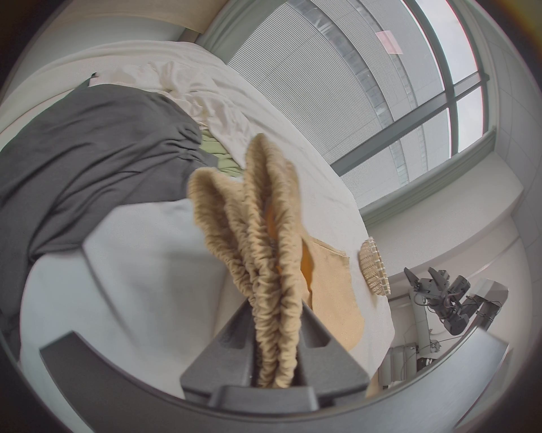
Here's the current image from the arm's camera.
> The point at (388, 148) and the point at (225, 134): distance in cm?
164.0 centimeters
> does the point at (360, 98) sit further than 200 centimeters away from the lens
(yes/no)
No
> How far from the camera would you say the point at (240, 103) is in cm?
41.1 centimeters
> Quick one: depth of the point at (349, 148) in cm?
126.6 centimeters
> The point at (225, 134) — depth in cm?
24.0 centimeters
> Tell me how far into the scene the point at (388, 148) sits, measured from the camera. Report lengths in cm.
113.8 centimeters
